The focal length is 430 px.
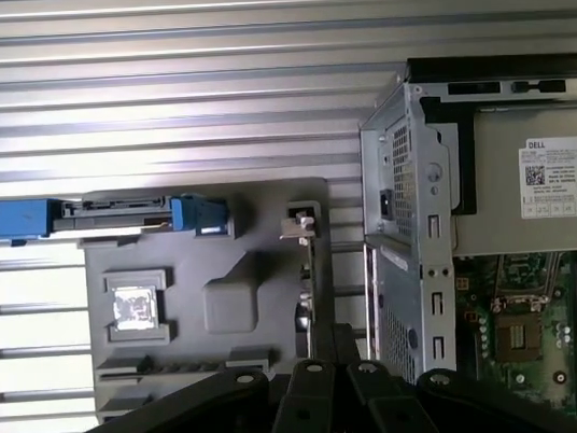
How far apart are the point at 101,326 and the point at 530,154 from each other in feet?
1.164

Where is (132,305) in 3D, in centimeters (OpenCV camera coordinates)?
(-13.2, 7.5, 36.5)

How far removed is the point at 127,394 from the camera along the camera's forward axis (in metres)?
0.378

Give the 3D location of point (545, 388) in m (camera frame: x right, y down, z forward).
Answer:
(0.227, 0.152, 0.369)

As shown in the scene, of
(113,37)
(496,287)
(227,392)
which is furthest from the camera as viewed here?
(113,37)

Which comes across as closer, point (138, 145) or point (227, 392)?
point (227, 392)

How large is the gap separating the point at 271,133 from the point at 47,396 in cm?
31.2

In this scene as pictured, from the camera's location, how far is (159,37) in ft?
1.234

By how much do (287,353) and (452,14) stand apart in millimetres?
334

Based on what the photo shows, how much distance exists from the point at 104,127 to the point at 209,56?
11.2cm

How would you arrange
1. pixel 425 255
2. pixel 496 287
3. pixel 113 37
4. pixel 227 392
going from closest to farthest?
pixel 227 392 → pixel 425 255 → pixel 496 287 → pixel 113 37

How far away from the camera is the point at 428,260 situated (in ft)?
0.679

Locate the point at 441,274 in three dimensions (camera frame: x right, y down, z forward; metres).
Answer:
(0.075, 0.028, 0.207)

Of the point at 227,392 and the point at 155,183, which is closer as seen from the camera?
the point at 227,392

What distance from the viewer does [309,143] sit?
1.233ft

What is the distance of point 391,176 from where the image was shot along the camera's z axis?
0.318 m

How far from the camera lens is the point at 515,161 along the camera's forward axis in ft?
0.720

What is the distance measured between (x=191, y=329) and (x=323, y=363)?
0.280 metres

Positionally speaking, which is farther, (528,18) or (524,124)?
(528,18)

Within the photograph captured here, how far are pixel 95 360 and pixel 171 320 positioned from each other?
0.077 m

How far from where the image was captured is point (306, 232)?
0.954ft

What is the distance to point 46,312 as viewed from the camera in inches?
15.28

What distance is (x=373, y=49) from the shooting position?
0.371 m
